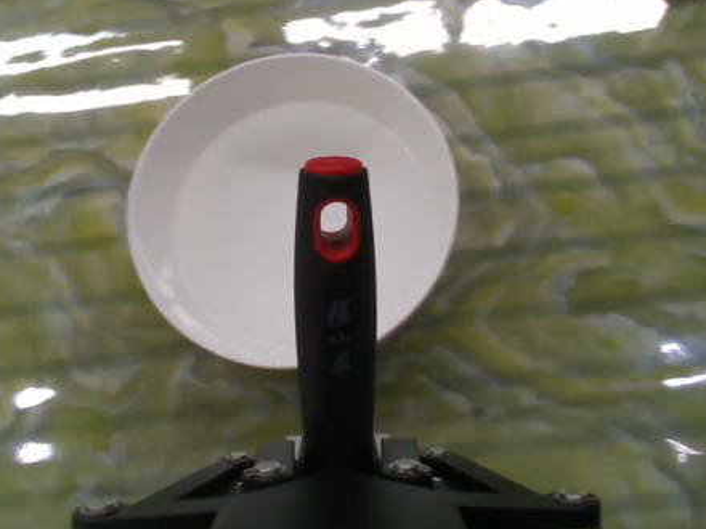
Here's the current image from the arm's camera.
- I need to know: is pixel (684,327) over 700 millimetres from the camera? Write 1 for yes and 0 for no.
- 0
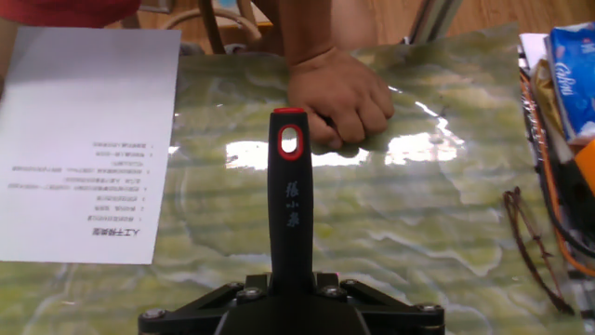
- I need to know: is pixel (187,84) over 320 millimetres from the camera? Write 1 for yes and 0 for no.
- 1
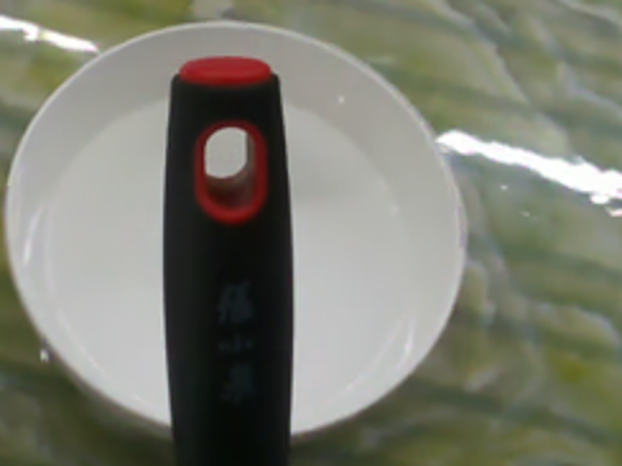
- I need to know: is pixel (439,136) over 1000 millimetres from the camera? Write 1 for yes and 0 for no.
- 0
